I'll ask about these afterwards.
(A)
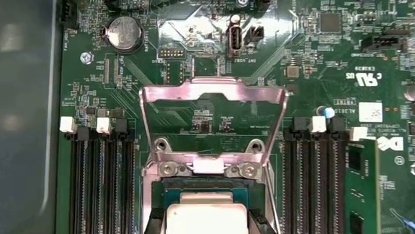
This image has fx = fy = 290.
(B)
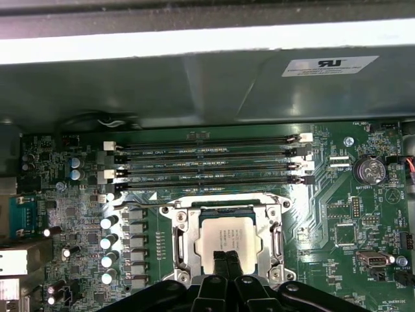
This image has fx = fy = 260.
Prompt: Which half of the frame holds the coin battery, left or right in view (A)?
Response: left

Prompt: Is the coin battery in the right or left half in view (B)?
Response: right

